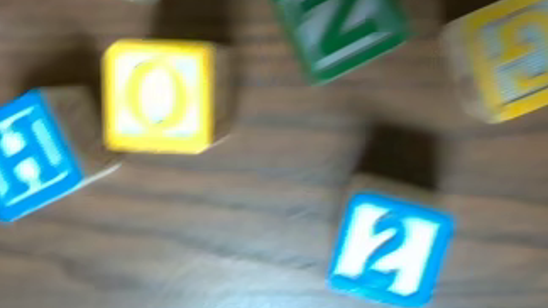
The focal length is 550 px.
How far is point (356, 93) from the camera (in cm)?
17.9
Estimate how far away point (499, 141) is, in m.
0.178
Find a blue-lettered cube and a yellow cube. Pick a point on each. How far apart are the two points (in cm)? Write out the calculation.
Blue-lettered cube: at (31, 149), depth ≈ 15.8 cm
Yellow cube: at (523, 49), depth ≈ 14.4 cm
Difference in the image plane ≈ 13.9 cm
Depth difference = 15.8 − 14.4 = 1.4 cm
Total distance = √(difference in the image plane² + depth difference²) = √(13.9² + 1.4²) = 14.0 cm
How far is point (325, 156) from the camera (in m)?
0.183
